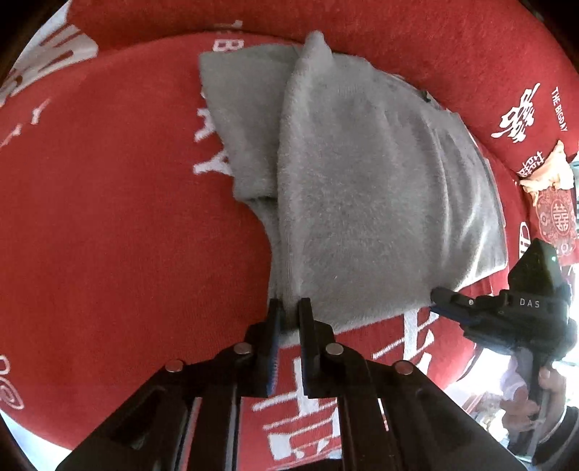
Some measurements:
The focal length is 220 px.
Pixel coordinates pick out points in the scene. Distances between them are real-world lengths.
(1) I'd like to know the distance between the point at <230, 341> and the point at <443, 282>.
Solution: 19 centimeters
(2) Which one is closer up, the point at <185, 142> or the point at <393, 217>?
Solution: It's the point at <185, 142>.
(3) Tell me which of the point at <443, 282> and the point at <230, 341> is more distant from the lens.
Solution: It would be the point at <443, 282>.
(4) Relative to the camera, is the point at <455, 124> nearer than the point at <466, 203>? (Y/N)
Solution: N
